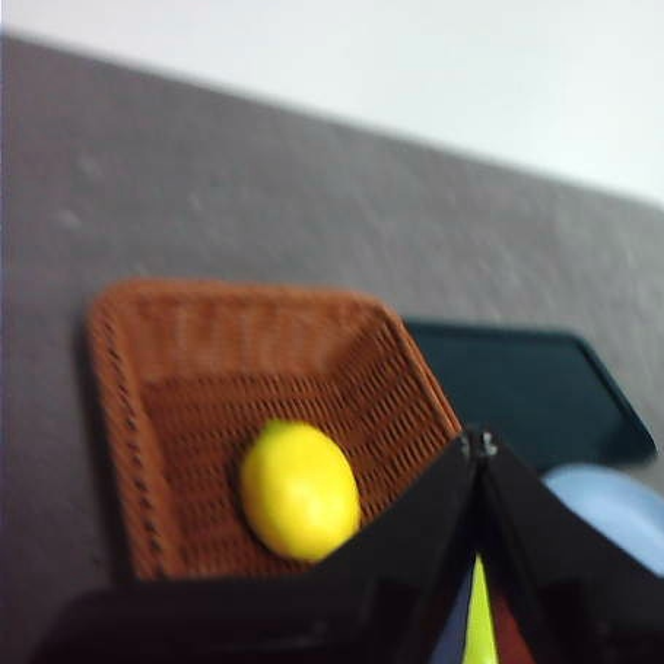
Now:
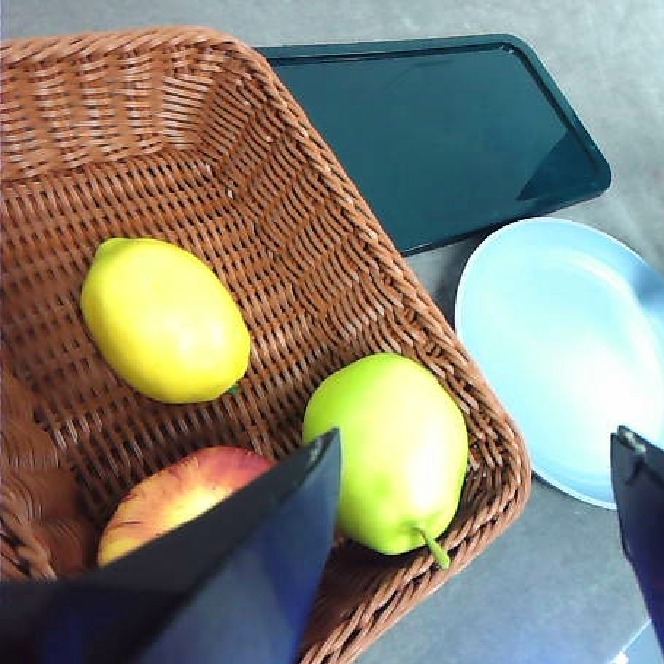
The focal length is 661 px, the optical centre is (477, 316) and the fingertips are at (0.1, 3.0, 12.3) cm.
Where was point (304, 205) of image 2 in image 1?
[411, 423]
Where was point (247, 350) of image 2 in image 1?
[356, 523]
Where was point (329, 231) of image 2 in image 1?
[428, 445]
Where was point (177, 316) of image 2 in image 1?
[316, 483]
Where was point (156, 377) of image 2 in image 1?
[289, 529]
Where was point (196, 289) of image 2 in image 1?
[332, 466]
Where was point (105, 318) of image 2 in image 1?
[264, 477]
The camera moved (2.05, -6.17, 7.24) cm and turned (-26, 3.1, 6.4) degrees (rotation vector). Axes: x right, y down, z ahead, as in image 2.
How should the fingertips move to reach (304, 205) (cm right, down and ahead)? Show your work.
Same point in image 1: (411, 423)
Lens distortion: small
With the camera's turn undone = (411, 423) rotated by (26, -3.1, -6.4) degrees = (367, 126)
Shift in y = 126 - 205 = -79 px
Pixels from centre = 126 - 316 = -190 px
Depth = (focal length × move down - pixels from centre × move ahead) / shift = (661 × (-6.17) - (-190) × 7.24) / (-79) = (-4078.37 - (-1375.6)) / (-79) = -2702.77 / (-79) = 34.2 cm
Right of the camera = (x - centre x) × depth / focal length = (304 - 477) × 34.2 / 661 = -9.0 cm
Down from the camera = (y - centre y) × depth / focal length = (205 - 316) × 34.2 / 661 = -5.7 cm
From the fingertips = (right, down, depth) - fingertips = (-9.0, -5.7, 34.2) - (0.1, 3.0, 12.3) = (-9.1, -8.7, 21.9) cm
Would the fingertips close on that exact spot? no
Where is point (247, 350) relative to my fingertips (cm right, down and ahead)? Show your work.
Same point in image 1: (356, 523)
Lens distortion: small
With the camera's turn undone = (356, 523) rotated by (26, -3.1, -6.4) degrees = (330, 231)
Shift in y = 231 - 350 = -119 px
Pixels from centre = 231 - 316 = -85 px
Depth = (focal length × move down - pixels from centre × move ahead) / shift = (661 × (-6.17) - (-85) × 7.24) / (-119) = (-4078.37 - (-615.4)) / (-119) = -3462.97 / (-119) = 29.1 cm
Right of the camera = (x - centre x) × depth / focal length = (247 - 477) × 29.1 / 661 = -10.1 cm
Down from the camera = (y - centre y) × depth / focal length = (350 - 316) × 29.1 / 661 = 1.5 cm
From the fingertips = (right, down, depth) - fingertips = (-10.1, 1.5, 29.1) - (0.1, 3.0, 12.3) = (-10.2, -1.5, 16.8) cm
Would the fingertips close on that exact spot? no
